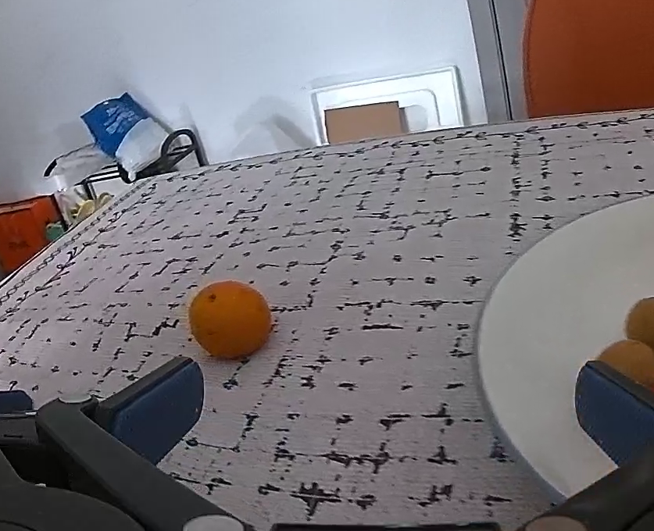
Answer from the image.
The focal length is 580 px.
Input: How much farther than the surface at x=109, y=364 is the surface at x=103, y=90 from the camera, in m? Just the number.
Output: 1.72
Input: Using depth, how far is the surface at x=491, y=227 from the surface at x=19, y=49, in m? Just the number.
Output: 2.35
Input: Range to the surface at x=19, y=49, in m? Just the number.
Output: 2.05
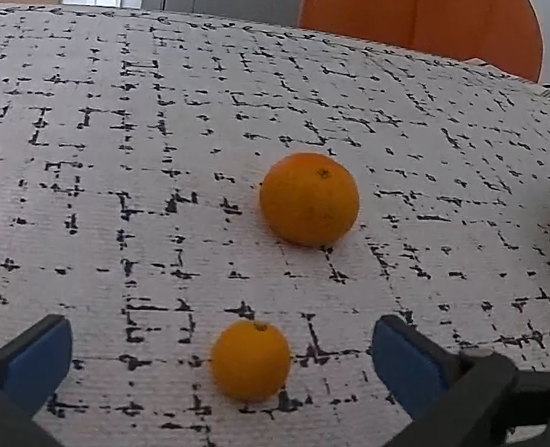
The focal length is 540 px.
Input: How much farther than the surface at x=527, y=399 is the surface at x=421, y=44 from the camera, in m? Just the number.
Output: 0.73
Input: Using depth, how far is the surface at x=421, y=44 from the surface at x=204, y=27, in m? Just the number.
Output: 0.50
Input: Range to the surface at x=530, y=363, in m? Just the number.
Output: 0.21
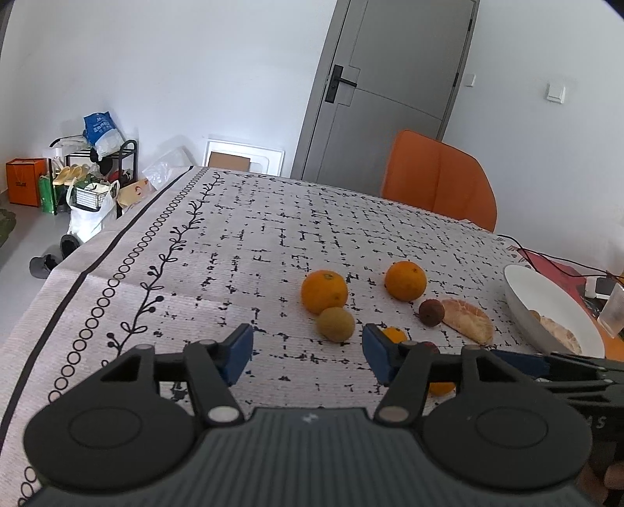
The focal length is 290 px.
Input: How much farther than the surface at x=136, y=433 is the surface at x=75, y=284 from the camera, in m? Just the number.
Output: 0.13
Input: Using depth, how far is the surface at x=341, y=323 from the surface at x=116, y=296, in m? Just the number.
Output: 0.17
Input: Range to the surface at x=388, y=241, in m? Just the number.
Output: 0.38
